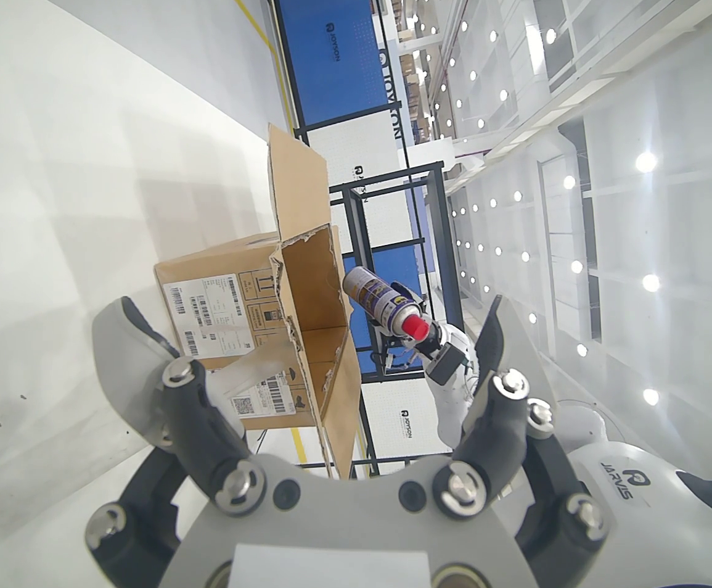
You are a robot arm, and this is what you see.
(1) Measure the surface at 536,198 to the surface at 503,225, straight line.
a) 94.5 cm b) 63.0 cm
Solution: a
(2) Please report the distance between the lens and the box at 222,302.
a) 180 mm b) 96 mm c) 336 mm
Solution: c
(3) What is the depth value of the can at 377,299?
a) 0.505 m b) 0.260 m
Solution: a
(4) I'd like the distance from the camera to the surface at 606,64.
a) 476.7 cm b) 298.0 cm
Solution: b
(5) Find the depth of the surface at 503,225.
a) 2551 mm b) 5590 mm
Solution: b
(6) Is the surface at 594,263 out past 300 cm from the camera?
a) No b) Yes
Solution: b
